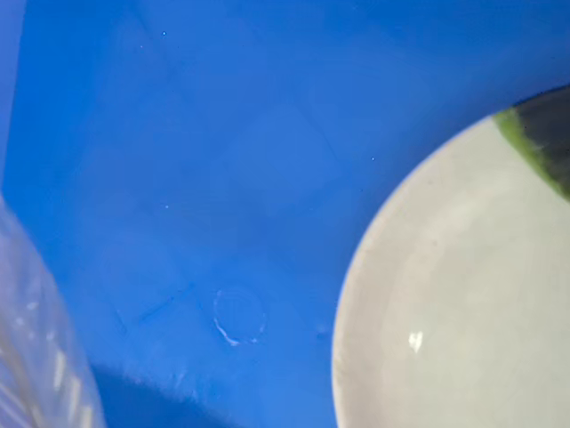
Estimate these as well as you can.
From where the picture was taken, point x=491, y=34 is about 197mm away.
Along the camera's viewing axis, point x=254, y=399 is 226mm out.
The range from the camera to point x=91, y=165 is 250mm.
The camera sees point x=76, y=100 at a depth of 253mm.
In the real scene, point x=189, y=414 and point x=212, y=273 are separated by 52mm, point to point.
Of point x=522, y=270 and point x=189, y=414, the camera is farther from point x=189, y=414.
